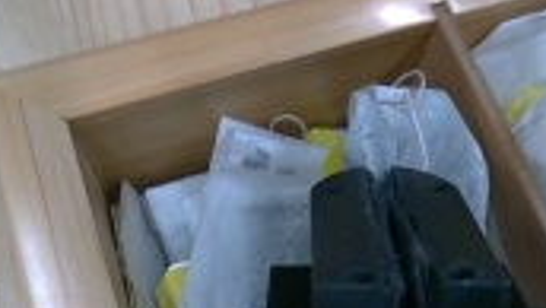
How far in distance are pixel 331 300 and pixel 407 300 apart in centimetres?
1.1

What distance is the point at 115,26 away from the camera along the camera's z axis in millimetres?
207

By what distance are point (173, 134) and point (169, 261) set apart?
0.02 metres

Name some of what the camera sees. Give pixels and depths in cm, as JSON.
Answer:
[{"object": "white tea bag", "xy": [411, 131], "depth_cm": 10.4}]

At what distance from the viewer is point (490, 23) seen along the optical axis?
128mm

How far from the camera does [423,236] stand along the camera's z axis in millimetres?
82

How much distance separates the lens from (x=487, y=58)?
0.13 metres

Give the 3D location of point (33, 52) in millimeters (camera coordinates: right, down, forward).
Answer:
(-68, -29, 202)

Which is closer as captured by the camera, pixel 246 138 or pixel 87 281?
pixel 87 281

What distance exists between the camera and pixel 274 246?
9.8 centimetres

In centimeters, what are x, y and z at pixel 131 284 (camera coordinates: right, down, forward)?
(-2.3, 2.2, 11.6)

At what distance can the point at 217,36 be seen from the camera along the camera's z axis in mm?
119

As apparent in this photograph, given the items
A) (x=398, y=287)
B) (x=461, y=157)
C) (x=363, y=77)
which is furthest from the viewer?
(x=363, y=77)

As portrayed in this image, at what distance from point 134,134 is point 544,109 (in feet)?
0.26

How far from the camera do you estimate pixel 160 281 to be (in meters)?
0.12

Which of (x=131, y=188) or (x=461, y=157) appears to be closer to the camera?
(x=461, y=157)

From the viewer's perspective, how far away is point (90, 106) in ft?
0.37

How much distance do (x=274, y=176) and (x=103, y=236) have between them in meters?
0.03
